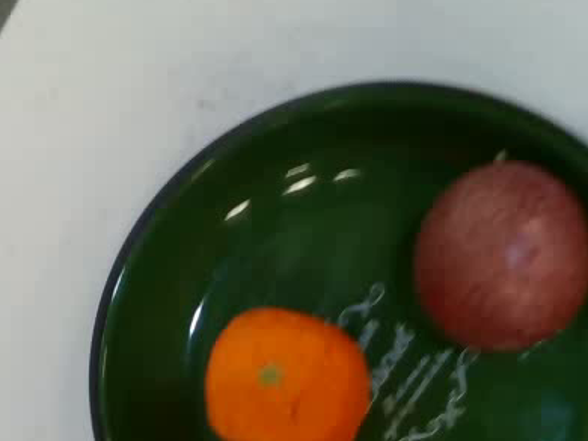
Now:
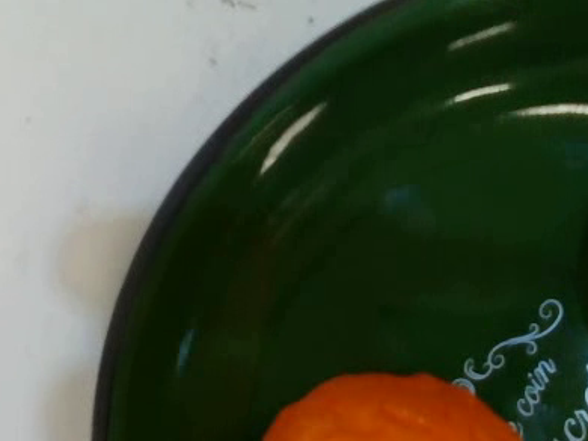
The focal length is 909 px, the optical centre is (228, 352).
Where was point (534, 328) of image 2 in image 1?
[367, 300]
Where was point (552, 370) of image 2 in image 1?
[377, 326]
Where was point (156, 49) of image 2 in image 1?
[158, 125]
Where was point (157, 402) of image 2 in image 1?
[135, 326]
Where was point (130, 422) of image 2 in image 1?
[117, 334]
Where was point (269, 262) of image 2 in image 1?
[212, 250]
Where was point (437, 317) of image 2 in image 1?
[311, 291]
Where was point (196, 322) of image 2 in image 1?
[164, 282]
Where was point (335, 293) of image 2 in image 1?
[251, 273]
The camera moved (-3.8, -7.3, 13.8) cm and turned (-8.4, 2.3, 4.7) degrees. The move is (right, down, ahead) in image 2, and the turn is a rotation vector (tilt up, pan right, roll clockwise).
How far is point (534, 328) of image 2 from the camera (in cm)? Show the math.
Same point in image 1: (367, 300)
Lens distortion: small
Without the rotation = (367, 300) rotated by (8.4, -2.3, -4.7) degrees = (322, 155)
Shift in x = 322 − 534 = -212 px
Pixels from centre = 322 − 228 = 94 px
Depth = (focal length × move right − pixels from centre × move ahead) / shift = (909 × (-3.8) − 94 × 13.8) / (-212) = (-3454.2 − 1297.2) / (-212) = -4751.4 / (-212) = 22.4 cm
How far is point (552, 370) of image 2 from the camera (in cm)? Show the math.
Same point in image 1: (377, 326)
Lens distortion: small
Without the rotation = (377, 326) rotated by (8.4, -2.3, -4.7) degrees = (334, 181)
Shift in x = 334 − 552 = -218 px
Pixels from centre = 334 − 228 = 106 px
Depth = (focal length × move right − pixels from centre × move ahead) / shift = (909 × (-3.8) − 106 × 13.8) / (-218) = (-3454.2 − 1462.8) / (-218) = -4917 / (-218) = 22.6 cm
